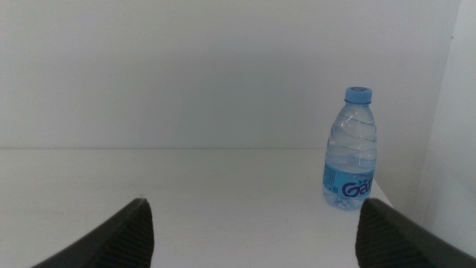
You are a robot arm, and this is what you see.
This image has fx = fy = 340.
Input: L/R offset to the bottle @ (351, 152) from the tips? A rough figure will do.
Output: Just about 139 millimetres to the right.
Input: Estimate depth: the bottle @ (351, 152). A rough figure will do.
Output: About 438 millimetres from the camera.
